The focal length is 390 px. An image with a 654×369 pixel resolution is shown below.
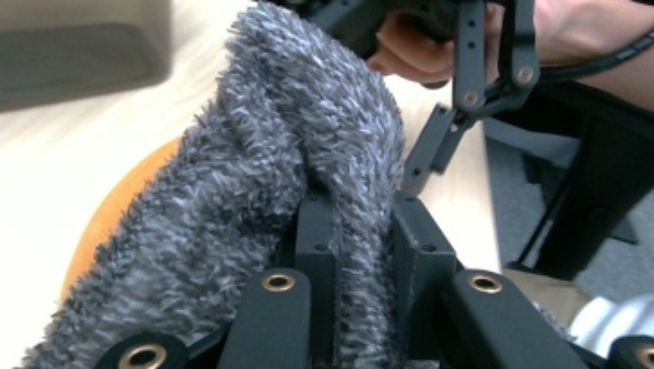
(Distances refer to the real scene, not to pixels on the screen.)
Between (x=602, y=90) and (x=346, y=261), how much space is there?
364 mm

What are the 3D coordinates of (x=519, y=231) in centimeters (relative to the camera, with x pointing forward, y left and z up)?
(124.6, -61.4, -15.0)

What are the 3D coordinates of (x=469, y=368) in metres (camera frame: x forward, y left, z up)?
(0.064, -0.024, -0.030)

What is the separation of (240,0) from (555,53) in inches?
14.28

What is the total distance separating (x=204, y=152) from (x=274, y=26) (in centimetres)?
3.2

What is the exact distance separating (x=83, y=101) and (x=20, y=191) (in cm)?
9.7

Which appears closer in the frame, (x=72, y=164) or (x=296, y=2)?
(x=296, y=2)

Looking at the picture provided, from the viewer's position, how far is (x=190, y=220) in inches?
3.11

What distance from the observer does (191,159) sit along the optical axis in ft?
0.28

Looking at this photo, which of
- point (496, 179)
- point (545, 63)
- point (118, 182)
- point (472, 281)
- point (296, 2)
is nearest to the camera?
point (472, 281)

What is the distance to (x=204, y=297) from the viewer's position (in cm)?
8.2

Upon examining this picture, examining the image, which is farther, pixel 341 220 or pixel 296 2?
pixel 296 2

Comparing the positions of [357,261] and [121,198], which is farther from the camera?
[121,198]

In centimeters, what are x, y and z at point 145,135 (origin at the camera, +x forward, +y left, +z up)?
(28.6, 13.4, 3.6)

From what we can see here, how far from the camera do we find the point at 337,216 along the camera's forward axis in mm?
80

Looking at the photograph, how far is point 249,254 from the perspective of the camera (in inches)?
3.34

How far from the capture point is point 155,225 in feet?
0.26

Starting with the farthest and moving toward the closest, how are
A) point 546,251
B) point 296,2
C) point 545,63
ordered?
point 546,251, point 545,63, point 296,2

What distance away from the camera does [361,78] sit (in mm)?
86

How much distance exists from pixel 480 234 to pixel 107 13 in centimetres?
30.1

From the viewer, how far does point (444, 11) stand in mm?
181

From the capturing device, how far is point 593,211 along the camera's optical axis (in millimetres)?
423
